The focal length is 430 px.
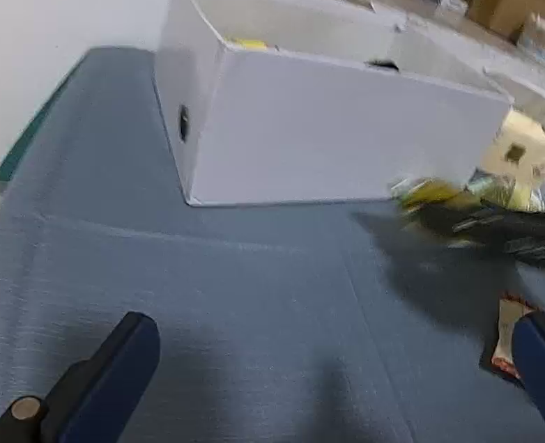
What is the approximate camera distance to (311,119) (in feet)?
0.910

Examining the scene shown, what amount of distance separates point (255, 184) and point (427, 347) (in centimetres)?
16.3

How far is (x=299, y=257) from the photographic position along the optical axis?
0.960 ft

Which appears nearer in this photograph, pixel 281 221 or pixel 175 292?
pixel 175 292

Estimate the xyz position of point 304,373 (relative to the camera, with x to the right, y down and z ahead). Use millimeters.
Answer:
(15, 84, 225)

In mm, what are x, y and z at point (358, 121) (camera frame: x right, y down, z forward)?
(60, -71, 293)

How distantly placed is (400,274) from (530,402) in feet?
0.450

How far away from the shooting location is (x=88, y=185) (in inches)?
11.24

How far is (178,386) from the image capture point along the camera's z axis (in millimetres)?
200

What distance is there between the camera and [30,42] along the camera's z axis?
0.447 metres

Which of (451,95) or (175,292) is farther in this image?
(451,95)

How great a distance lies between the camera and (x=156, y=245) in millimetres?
266

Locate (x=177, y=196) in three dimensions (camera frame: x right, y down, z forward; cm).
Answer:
(-6.9, -1.8, 30.5)

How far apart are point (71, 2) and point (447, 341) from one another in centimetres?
52.3

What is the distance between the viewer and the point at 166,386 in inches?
7.82

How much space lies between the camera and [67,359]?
19.2 centimetres

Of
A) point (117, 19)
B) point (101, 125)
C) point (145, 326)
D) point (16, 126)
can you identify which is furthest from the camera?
point (16, 126)

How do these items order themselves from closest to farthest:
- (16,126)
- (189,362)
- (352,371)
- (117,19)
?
1. (189,362)
2. (352,371)
3. (117,19)
4. (16,126)

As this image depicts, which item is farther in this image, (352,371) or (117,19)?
(117,19)

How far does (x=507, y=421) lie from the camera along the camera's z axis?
0.730ft

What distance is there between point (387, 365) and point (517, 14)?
2.582ft

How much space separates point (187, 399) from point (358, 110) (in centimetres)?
21.2

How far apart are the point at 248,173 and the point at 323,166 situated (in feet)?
0.190
